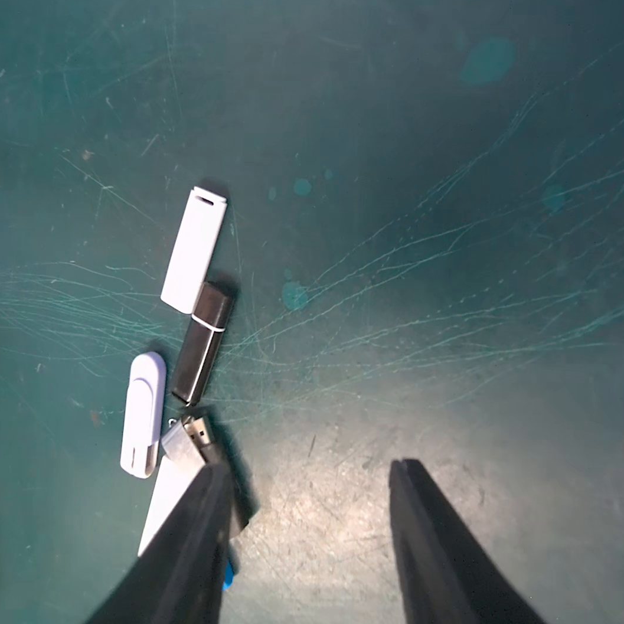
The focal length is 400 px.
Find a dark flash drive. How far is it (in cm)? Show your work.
Position in the image: (212, 307)
Edge pixels: (182, 400), (219, 289)
Span in pixels = √((219 - 182)² + (400 - 289)²) = 117 px
Actual span ≈ 5.6 cm
Depth = focal length × actual span / span in pixels = 400 × 5.6 / 117 = 19.1 cm
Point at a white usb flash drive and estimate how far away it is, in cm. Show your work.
Position in the image: (201, 226)
Edge pixels: (175, 308), (210, 192)
Span in pixels = √((210 - 175)² + (308 - 192)²) = 121 px
Actual span ≈ 5.8 cm
Depth = focal length × actual span / span in pixels = 400 × 5.8 / 121 = 19.2 cm
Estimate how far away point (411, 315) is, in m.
0.165
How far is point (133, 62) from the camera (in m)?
0.221
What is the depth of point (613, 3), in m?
0.140
